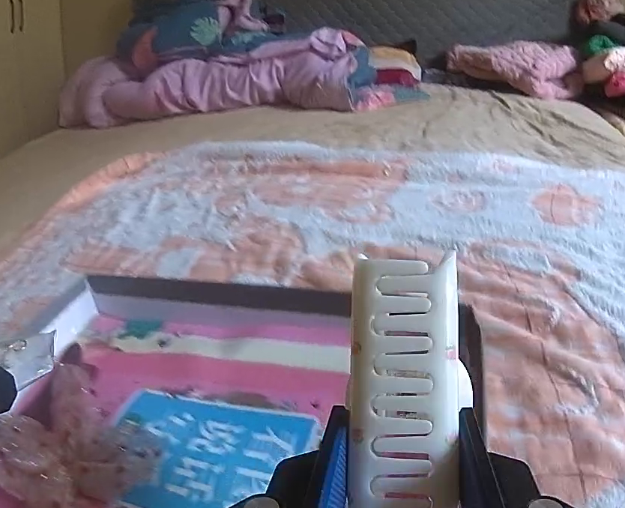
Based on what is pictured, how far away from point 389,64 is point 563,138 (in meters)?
0.95

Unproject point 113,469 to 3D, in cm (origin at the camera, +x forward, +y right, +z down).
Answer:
(19.2, -10.2, 9.9)

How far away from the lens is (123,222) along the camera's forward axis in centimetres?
55.3

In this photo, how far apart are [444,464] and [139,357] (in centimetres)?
26.1

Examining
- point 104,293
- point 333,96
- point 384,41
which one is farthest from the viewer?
point 384,41

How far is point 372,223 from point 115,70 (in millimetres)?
1358

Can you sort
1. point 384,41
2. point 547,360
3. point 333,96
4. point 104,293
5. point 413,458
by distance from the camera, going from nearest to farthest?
1. point 413,458
2. point 547,360
3. point 104,293
4. point 333,96
5. point 384,41

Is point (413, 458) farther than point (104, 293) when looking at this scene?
No

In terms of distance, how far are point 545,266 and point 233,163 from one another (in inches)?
18.91

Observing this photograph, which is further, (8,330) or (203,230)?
(203,230)

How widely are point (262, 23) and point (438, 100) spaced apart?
66.0 cm

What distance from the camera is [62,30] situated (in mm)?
2429

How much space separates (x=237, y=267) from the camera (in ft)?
1.36

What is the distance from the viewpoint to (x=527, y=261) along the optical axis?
388mm

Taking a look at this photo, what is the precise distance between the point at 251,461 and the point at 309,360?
8.6 centimetres

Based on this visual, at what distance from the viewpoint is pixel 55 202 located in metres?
0.71

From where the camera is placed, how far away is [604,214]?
483mm

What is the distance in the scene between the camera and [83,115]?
1.48m

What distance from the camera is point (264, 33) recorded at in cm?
134.7

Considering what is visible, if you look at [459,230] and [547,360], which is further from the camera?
[459,230]

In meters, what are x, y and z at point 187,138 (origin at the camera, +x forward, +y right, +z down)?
(1.028, -0.296, -0.269)

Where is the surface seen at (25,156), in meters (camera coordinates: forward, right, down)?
(1.209, -0.907, -0.323)

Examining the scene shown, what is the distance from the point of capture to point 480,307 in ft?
1.07
